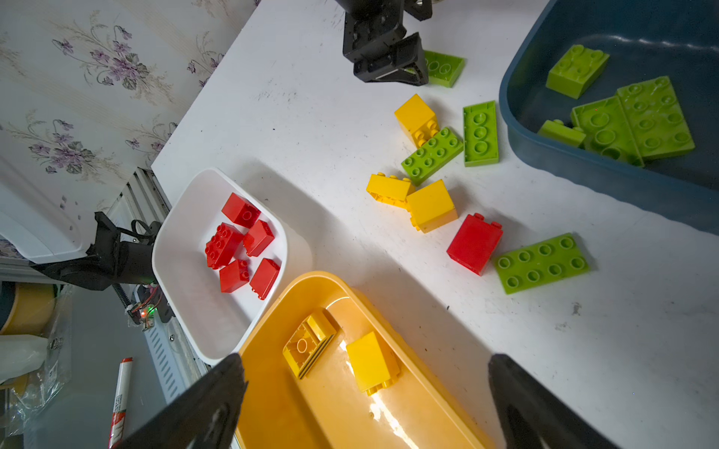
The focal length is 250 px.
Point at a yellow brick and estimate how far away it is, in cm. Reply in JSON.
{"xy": [430, 206], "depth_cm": 24.2}
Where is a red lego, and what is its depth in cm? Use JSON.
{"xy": [475, 242], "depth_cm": 21.6}
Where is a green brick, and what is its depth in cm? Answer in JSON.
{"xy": [545, 262], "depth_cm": 21.0}
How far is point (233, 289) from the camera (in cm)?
36.1
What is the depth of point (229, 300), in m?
0.363
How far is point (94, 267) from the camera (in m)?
0.345
